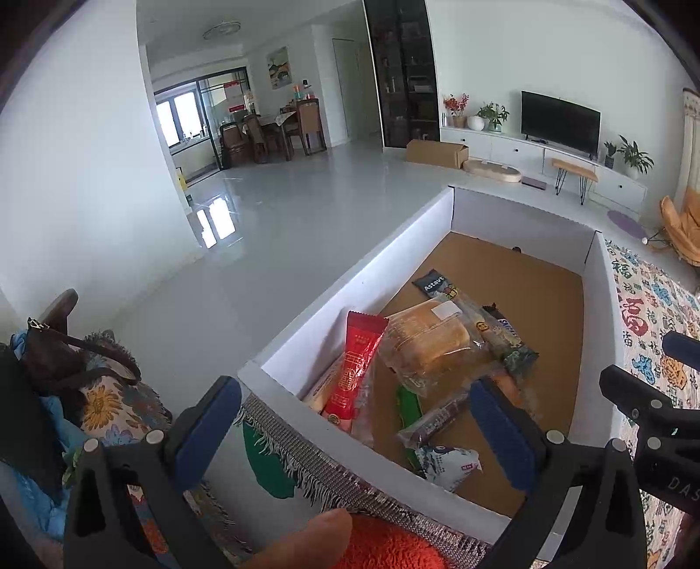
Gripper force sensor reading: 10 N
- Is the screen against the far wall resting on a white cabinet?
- Yes, the screen is resting on a white cabinet.
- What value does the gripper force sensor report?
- 10 N
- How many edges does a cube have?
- A cube has twelve edges.
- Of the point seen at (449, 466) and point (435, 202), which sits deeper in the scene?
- Point (435, 202) sits farther back.
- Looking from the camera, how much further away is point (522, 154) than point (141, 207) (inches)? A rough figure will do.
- Point (522, 154) is 33 inches farther back.
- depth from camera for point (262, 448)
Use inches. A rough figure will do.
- I'd say 10 inches.
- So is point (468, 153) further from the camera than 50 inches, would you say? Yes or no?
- yes
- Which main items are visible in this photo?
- Box of packaged snacks, television, potted plants, dining furniture, handbag, gripper
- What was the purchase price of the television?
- The photo does not show what the television cost, so its price cannot be determined.
